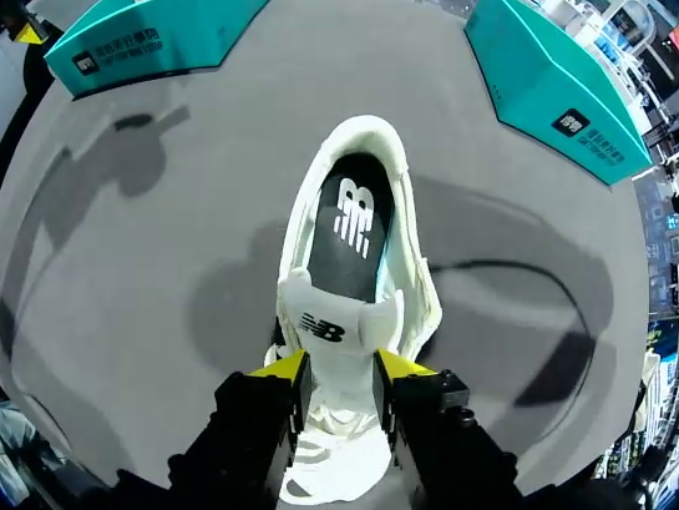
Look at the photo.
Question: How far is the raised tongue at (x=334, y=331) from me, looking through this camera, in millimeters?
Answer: 119 mm

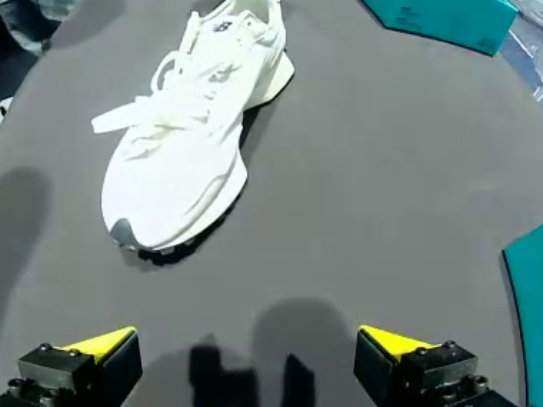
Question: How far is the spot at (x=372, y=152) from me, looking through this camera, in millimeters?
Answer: 299 mm

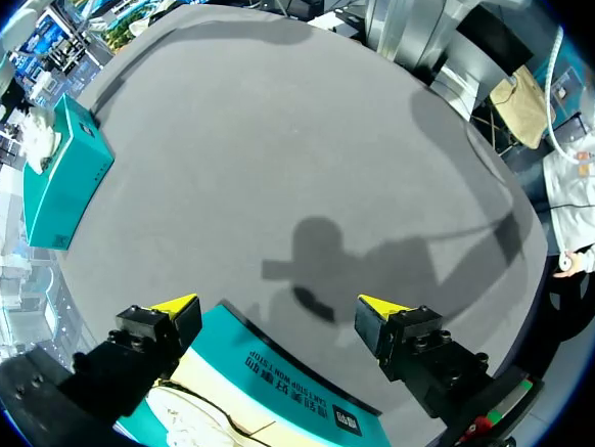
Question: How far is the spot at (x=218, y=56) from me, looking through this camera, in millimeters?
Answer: 384 mm

